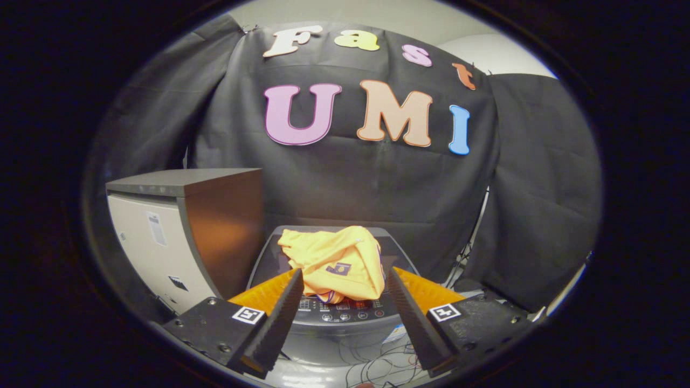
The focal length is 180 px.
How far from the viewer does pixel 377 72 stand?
0.575 metres

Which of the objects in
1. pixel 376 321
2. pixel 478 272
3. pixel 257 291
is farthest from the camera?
pixel 478 272

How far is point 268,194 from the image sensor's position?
2.108 ft

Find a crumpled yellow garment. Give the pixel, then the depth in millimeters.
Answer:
[337,264], 291 millimeters

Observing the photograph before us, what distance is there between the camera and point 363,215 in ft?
2.392

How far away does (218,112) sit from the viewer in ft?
1.710

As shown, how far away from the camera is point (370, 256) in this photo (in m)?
0.289

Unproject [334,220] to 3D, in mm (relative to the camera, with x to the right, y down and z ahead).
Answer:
(-62, 89, 713)

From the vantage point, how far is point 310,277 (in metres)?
0.267

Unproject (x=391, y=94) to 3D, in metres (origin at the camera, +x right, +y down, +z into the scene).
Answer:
(0.176, -0.516, 0.599)

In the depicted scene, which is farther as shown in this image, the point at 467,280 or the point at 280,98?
the point at 467,280

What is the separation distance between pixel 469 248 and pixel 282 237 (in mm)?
1224

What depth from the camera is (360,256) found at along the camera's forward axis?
0.982ft

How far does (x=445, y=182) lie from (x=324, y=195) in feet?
1.875

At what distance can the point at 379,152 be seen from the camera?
66.9 centimetres

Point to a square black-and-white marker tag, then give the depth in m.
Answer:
[247, 314], 0.057 m

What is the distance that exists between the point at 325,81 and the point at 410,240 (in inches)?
35.83

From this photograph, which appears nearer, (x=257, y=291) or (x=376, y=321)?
(x=257, y=291)

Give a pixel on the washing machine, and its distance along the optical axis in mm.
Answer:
(337, 315), 234 mm

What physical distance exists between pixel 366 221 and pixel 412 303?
0.659 metres
